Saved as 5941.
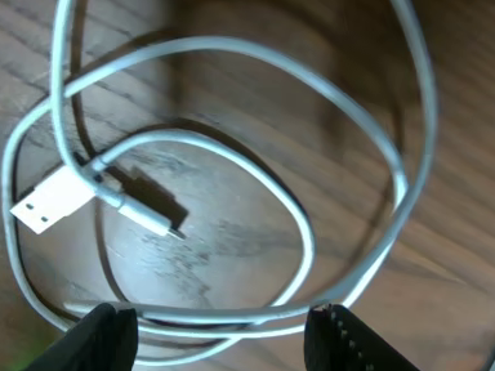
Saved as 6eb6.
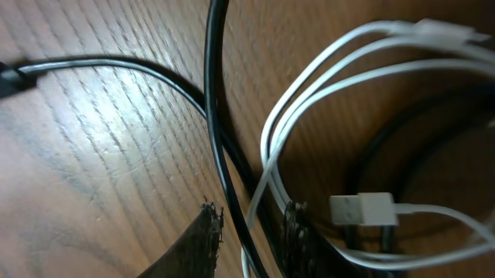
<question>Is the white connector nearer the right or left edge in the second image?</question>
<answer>Right</answer>
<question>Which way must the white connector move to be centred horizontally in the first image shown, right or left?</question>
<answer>Right</answer>
